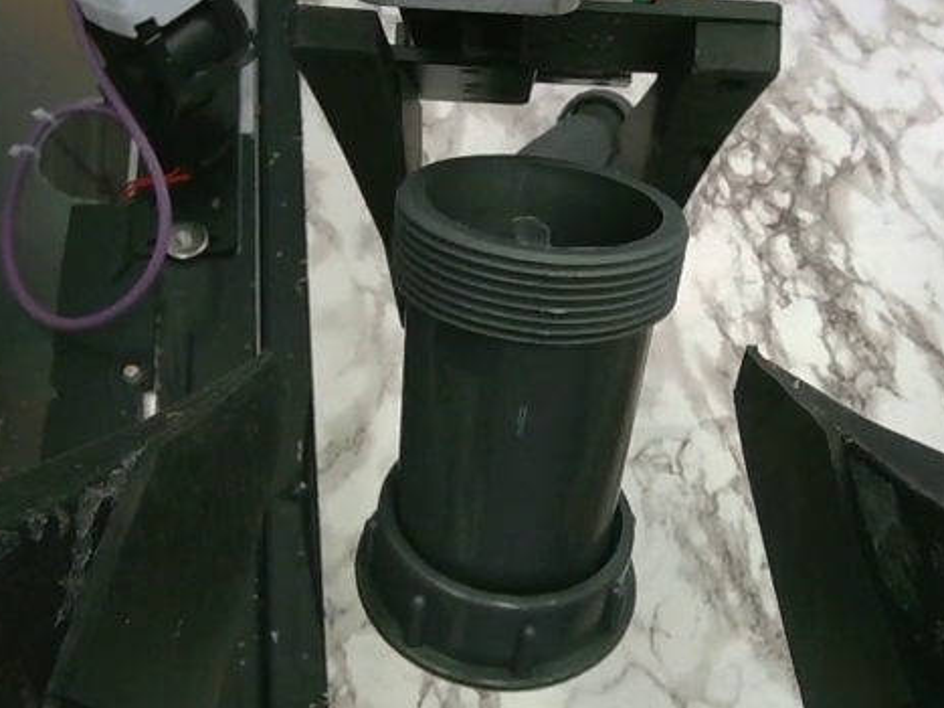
The off-center distance of the black fitting at column 520, row 415 from the gripper centerline is 2 millimeters right.
